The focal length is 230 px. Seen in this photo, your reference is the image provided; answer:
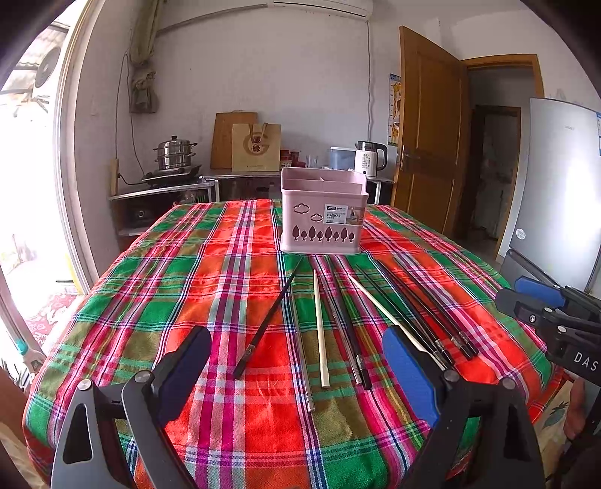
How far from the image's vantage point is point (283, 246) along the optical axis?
1.331 feet

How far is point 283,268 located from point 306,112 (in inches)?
62.70

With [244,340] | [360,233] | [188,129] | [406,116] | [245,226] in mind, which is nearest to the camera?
[244,340]

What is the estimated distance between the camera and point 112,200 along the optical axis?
1072 millimetres

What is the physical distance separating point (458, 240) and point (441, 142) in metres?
1.70

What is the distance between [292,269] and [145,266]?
248 mm

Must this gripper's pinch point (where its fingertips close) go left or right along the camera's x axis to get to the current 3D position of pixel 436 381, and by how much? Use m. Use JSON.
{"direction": "right", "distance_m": 0.049}

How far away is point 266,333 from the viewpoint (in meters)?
0.23

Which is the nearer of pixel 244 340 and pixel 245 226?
pixel 244 340

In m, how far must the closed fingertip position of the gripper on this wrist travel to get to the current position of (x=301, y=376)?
0.09

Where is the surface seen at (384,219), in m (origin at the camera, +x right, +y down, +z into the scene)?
(0.242, -0.122, 0.608)

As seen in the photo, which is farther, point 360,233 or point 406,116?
point 406,116

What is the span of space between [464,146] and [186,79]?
2275mm

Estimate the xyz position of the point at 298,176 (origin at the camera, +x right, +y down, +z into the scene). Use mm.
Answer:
(1, -169, 427)

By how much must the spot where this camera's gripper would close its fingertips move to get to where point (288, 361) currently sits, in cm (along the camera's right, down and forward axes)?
(-0.9, 5.6, 7.1)

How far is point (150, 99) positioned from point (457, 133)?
2.39 metres

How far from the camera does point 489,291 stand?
0.31 m

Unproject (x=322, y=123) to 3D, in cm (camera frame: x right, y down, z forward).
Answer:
(18.3, -106.0, 151.9)

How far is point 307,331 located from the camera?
23.9 cm

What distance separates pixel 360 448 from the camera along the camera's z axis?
4.86 inches

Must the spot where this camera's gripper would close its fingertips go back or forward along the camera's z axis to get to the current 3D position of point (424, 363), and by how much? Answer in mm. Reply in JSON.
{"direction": "back", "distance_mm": 56}

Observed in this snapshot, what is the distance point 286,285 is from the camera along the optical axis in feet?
1.00

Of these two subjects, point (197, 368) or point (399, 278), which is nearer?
point (197, 368)

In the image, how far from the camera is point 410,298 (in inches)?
11.50

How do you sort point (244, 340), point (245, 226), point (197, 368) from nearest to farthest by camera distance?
1. point (197, 368)
2. point (244, 340)
3. point (245, 226)

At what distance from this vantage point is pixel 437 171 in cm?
141.0

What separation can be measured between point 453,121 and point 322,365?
6.525 ft
